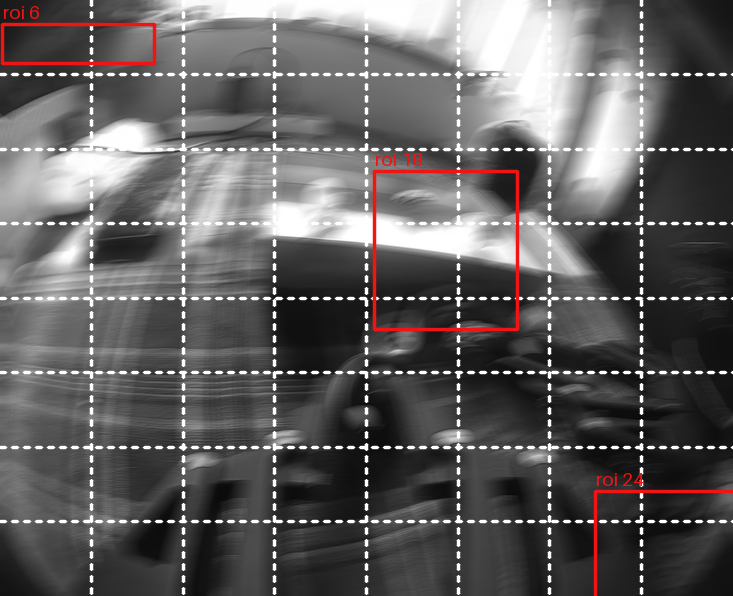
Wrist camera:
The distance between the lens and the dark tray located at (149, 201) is 6.6 inches.
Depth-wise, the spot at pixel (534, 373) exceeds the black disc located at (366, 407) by 0.8 inches.
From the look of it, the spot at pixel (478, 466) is 2.5 inches from the camera.
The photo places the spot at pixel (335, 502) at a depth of 3.8 inches.
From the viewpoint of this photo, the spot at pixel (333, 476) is 4.2 inches away.
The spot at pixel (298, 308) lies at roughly 6.2 inches from the camera.
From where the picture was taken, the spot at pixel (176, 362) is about 4.5 inches away.
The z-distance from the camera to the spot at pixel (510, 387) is 5.5 inches.
